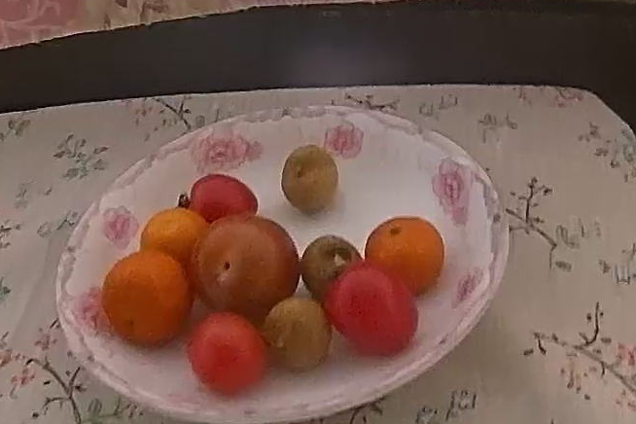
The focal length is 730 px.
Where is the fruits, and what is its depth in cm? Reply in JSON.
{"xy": [245, 265], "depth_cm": 26.9}
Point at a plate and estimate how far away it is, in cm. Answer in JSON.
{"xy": [481, 254], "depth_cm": 27.3}
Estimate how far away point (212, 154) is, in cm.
34.9
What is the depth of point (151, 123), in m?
0.423
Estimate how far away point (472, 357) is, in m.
0.274
